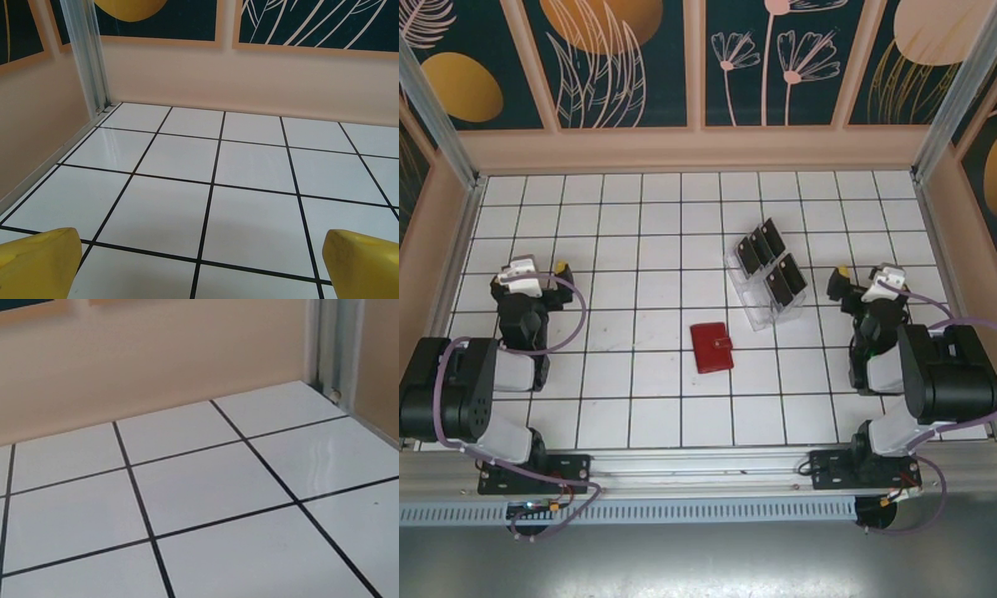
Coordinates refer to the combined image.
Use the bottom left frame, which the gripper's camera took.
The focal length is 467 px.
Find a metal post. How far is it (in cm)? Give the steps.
Position in the image: (334, 300)
Edge pixels: (308, 321), (363, 322)
Size in the image = √((363 - 308)² + (322 - 321)²) = 55 px
Physical size ≈ 5.5 cm
Depth = focal length · physical size / size in the image = 467 · 5.5 / 55 = 46.7 cm
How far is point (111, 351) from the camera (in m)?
0.464
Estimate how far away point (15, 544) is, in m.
0.320
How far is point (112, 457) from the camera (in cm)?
40.3
